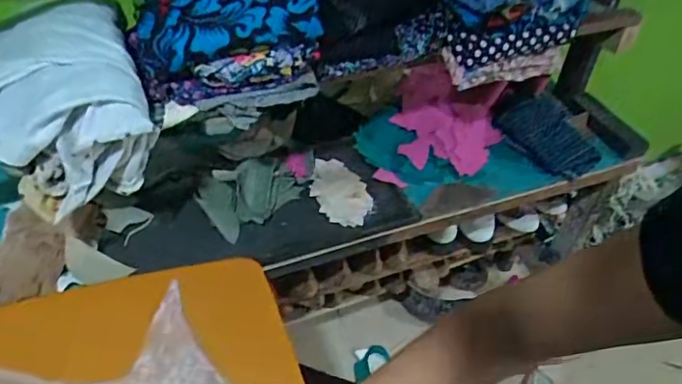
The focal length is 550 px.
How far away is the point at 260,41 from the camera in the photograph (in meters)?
0.68

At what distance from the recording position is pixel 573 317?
17.34 inches

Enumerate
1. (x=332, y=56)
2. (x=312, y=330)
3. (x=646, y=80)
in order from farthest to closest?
(x=312, y=330) → (x=646, y=80) → (x=332, y=56)

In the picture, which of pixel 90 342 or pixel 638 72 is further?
pixel 638 72

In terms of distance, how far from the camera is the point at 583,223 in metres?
1.34

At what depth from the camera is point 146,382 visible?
0.61 metres

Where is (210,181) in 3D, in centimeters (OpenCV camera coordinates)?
(-23.3, -1.8, 97.8)

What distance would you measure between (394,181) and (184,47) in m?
0.48

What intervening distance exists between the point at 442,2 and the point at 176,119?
0.45 meters

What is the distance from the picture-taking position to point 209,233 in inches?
34.57

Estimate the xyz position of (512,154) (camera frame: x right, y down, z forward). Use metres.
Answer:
(0.346, -0.075, 1.108)

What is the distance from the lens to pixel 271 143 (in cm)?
109.2

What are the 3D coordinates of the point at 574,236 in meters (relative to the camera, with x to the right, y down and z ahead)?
(0.575, 0.111, 1.355)

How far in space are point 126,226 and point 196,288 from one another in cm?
26.2

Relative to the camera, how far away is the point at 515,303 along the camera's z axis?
0.45 metres

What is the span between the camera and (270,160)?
3.338ft

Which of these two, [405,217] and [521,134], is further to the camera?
[521,134]

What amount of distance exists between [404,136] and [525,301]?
701 millimetres

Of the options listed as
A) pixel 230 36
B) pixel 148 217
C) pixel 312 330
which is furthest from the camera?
pixel 312 330

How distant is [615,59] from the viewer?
1.09m

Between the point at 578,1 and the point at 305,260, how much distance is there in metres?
0.59

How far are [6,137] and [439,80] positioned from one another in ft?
2.75
